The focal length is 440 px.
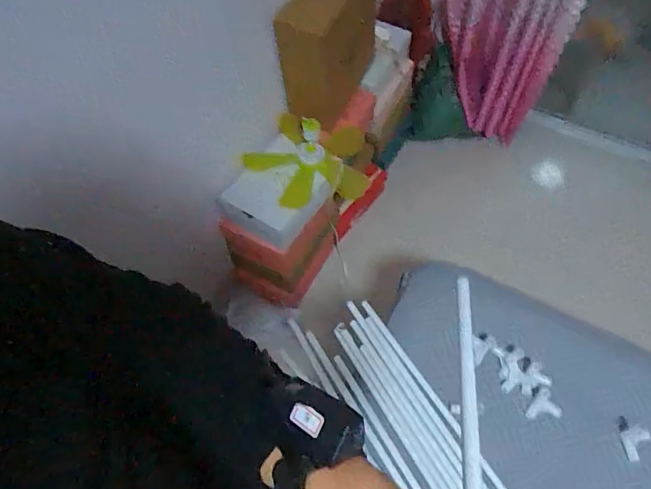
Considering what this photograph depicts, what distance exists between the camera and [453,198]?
213.6 cm

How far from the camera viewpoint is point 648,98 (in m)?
1.81

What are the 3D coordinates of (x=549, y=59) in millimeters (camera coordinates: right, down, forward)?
(851, -702, 1621)

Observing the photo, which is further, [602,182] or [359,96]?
[602,182]

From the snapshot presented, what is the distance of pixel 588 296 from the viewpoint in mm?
1912

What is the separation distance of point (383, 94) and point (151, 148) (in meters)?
1.00

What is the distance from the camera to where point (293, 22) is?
115.1 centimetres

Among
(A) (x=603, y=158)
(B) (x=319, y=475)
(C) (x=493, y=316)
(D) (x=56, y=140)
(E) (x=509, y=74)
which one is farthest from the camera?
(A) (x=603, y=158)

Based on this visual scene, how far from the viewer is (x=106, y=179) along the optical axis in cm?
122.0

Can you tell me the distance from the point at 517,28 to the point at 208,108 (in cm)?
120.5

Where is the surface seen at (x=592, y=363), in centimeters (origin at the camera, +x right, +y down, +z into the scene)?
(57.5, 25.5, 90.9)

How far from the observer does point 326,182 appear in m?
1.26

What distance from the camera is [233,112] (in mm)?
1215

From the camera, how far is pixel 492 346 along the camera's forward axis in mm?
901

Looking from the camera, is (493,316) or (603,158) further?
(603,158)

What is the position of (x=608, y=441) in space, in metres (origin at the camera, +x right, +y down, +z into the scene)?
(0.551, 0.384, 0.820)

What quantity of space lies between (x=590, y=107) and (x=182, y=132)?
5.716 feet

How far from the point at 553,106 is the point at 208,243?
5.255 ft

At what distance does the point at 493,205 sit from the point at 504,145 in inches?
11.71

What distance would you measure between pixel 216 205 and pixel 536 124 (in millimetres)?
1506

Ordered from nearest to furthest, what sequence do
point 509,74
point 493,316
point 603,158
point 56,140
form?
1. point 493,316
2. point 56,140
3. point 509,74
4. point 603,158

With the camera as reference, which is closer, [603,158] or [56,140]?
[56,140]

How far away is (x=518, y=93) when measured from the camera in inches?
71.26
